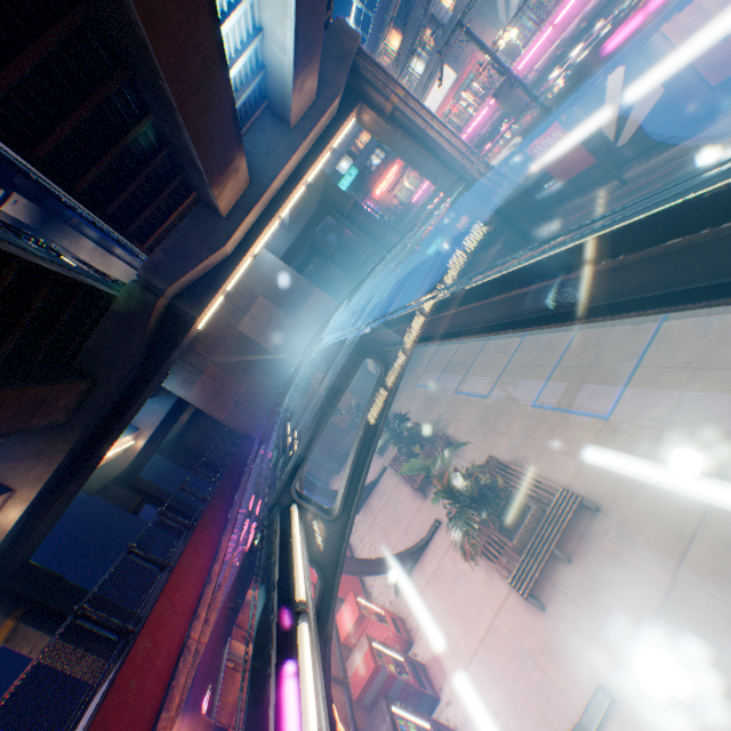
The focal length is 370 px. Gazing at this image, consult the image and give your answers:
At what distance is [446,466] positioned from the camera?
8797 millimetres

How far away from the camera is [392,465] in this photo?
18.2 metres

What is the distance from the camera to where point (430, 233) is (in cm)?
546

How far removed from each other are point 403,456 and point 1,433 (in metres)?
14.6

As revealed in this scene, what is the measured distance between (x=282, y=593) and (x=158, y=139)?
14609 mm

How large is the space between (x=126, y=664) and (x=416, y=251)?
8.48m

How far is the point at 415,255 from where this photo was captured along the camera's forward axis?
5.41 metres

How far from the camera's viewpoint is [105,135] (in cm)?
1036

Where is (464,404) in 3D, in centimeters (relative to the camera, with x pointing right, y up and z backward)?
(458, -183, -1694)

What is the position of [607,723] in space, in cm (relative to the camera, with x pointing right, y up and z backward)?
(408, -605, -617)

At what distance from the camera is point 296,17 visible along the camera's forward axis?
11.9m

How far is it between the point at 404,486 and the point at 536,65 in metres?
19.7

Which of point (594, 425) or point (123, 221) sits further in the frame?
point (123, 221)

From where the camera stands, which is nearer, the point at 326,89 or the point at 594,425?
the point at 594,425

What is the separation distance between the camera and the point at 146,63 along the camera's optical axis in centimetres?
854

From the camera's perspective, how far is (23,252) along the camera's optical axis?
11.0 metres

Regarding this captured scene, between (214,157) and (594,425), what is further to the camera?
(214,157)

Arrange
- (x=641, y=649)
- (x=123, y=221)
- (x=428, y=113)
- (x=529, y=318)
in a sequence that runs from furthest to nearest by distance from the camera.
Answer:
(x=428, y=113) > (x=123, y=221) > (x=641, y=649) > (x=529, y=318)

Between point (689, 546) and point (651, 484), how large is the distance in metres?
1.42

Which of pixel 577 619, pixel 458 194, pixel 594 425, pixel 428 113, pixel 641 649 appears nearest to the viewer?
pixel 458 194

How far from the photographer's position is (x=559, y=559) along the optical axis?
862cm

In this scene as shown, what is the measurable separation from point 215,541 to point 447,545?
748 centimetres

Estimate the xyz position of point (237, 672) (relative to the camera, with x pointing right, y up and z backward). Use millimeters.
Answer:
(-2628, -6273, -7477)
